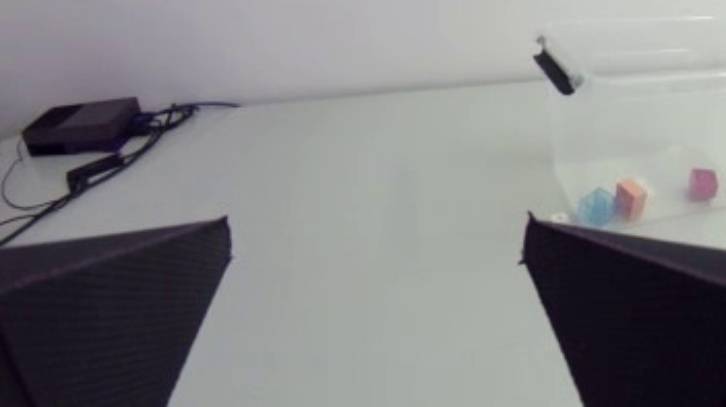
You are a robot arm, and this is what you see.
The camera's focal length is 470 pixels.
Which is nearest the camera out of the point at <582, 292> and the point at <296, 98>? the point at <582, 292>
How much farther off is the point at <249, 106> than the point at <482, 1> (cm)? 13 cm
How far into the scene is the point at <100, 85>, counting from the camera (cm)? 83 cm
